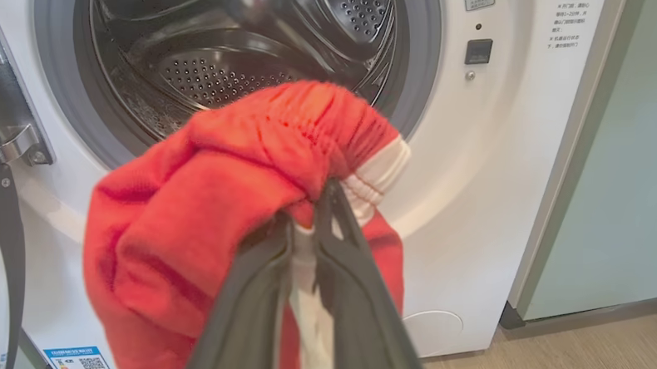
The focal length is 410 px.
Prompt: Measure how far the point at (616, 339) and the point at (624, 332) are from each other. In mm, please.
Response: 24 mm

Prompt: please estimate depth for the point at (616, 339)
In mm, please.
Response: 683 mm

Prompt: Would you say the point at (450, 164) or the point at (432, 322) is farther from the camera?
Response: the point at (432, 322)

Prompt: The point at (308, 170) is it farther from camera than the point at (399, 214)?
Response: nope

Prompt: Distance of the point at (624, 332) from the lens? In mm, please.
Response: 692 mm

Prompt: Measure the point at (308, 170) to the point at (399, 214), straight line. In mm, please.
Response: 393 mm

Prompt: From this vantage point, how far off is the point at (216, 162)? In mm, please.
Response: 82 mm

